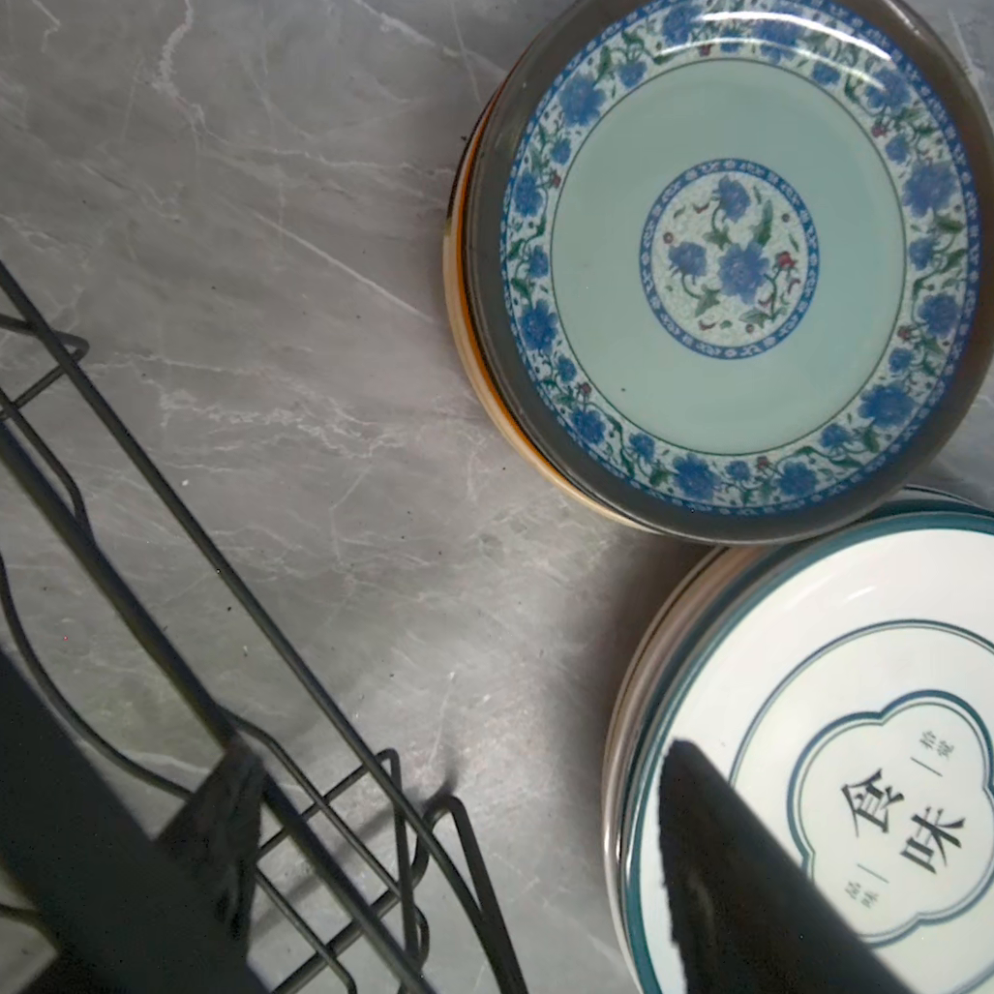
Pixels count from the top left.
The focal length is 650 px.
The gripper, to aim squarely at the teal-patterned plate seen at 731,244, must move in the image up.
Along where the gripper points, the separation between its tips and the emblem seen at 968,747 is 8.0 centimeters.
For alignment with the teal-patterned plate seen at 731,244, the direction of travel is right.
Depth-wise, along the approach, the teal-patterned plate seen at 731,244 lies in front of the fingers by 12.8 centimeters.
